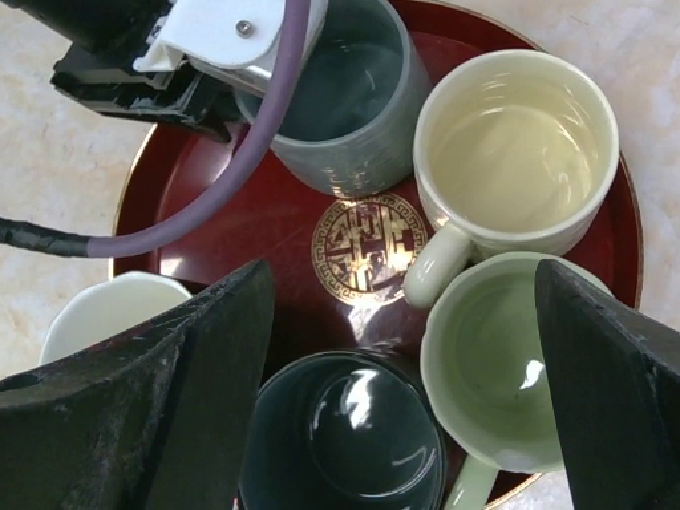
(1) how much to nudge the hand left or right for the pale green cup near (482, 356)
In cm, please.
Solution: Right 3.4 centimeters
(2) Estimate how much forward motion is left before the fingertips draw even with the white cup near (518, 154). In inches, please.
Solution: About 6.1 inches
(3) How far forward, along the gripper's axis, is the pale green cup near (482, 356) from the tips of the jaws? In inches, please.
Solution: About 1.4 inches
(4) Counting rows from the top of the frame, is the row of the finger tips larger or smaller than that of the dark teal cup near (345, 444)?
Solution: Smaller
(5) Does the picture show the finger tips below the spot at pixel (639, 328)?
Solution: No
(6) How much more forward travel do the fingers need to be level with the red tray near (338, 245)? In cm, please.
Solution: About 11.9 centimeters
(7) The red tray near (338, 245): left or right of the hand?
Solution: Left
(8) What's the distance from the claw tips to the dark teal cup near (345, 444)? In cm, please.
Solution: About 20.0 centimeters
